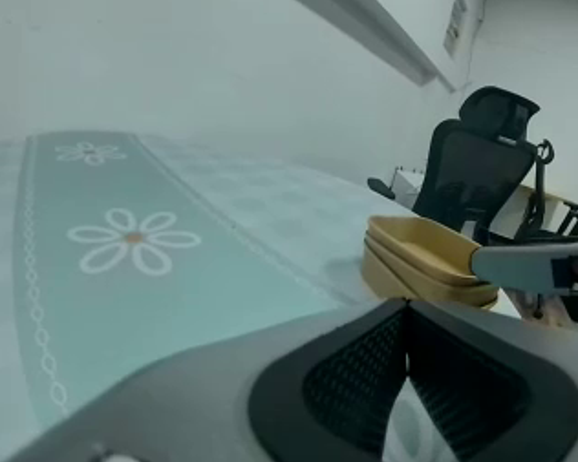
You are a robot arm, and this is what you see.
What's the camera's distance to the spot at pixel x=321, y=19 in inches? No need to be exact. Answer in JSON.
Answer:
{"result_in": 40}
Which is farther out, the spot at pixel x=377, y=229 or the spot at pixel x=152, y=150? Answer in JSON.
Answer:
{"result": "spot at pixel x=152, y=150"}
Say how far the spot at pixel x=152, y=150 is from the spot at pixel x=454, y=287. Give it in inches. No need to be exact. Answer in JSON.
Answer:
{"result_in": 28}
What's the distance between the spot at pixel x=321, y=19 and the spot at pixel x=531, y=6 in inches? No need to be exact. Answer in JSON.
Answer:
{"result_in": 107}
depth of the spot at pixel x=454, y=287
Give it in inches. No need to be exact. Answer in JSON.
Answer:
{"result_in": 9}
